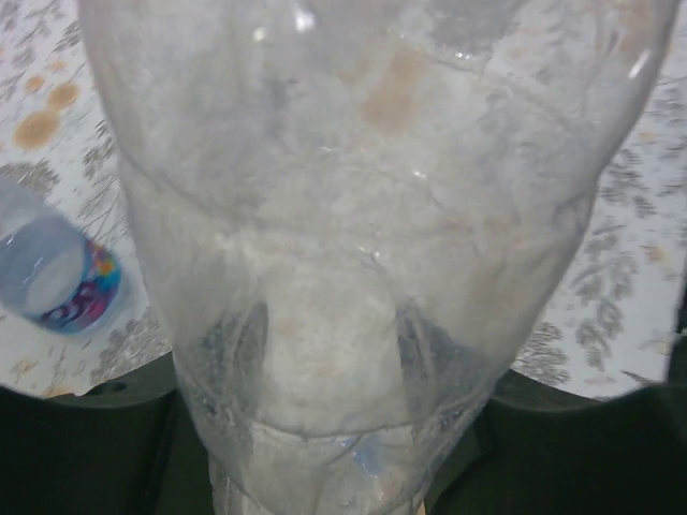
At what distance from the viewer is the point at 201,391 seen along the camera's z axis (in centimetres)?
8.0

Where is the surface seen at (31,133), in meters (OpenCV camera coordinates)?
(-0.272, -0.115, 0.372)

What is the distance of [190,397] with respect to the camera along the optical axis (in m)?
0.075

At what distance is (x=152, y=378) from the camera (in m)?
0.081

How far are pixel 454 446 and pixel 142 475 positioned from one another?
2.07 inches

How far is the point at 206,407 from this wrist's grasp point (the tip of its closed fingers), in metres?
0.072

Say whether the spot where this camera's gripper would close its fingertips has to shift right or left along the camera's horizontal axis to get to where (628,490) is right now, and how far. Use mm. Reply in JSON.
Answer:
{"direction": "right", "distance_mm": 27}

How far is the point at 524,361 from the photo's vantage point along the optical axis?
26.5cm

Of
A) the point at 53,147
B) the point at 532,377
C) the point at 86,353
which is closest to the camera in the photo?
the point at 532,377

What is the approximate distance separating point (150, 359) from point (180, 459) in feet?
0.794

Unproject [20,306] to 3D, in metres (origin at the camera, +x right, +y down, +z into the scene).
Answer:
(-0.173, 0.025, 0.229)

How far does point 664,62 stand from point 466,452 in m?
0.414

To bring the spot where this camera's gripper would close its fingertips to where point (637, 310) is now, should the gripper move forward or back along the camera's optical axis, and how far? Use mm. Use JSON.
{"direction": "forward", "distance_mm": 120}

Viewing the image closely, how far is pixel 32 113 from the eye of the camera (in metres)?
0.382

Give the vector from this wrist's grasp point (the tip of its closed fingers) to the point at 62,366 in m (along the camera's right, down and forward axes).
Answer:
(-0.189, 0.055, 0.141)

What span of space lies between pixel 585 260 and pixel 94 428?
1.020 feet

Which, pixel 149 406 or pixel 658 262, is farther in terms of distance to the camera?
pixel 658 262

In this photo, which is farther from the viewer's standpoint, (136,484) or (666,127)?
(666,127)

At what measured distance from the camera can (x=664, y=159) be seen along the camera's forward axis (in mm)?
308

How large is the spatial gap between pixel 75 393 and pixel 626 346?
1.190 ft

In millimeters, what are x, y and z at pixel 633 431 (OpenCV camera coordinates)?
(25, 14, 35)

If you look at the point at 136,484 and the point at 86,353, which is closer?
the point at 136,484

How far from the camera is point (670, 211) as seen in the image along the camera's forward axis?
0.959 ft

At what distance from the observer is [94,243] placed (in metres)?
0.270

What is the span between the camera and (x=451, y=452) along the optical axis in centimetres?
7.8

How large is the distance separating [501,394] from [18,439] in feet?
0.218

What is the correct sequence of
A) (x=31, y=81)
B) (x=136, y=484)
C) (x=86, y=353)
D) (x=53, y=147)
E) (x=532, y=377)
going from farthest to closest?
(x=31, y=81), (x=53, y=147), (x=86, y=353), (x=532, y=377), (x=136, y=484)
